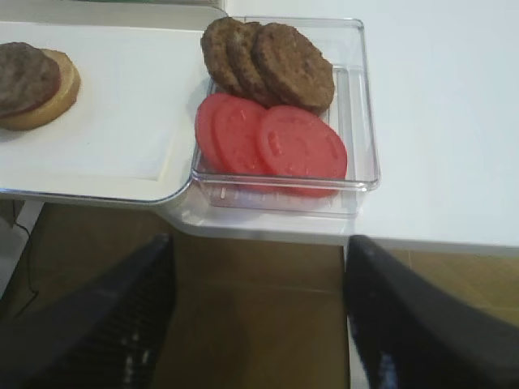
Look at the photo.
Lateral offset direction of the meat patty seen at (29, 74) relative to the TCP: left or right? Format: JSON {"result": "left"}
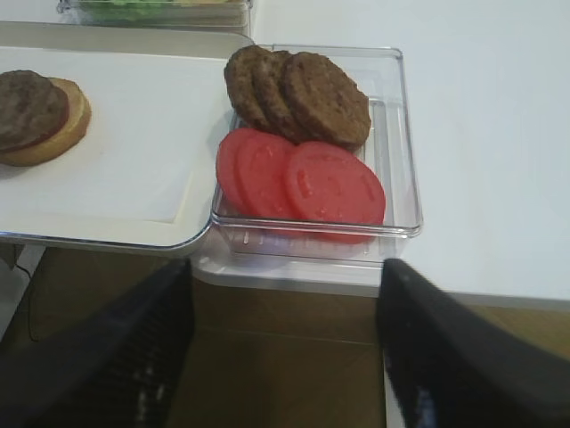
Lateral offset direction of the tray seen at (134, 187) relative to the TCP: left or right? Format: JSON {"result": "left"}
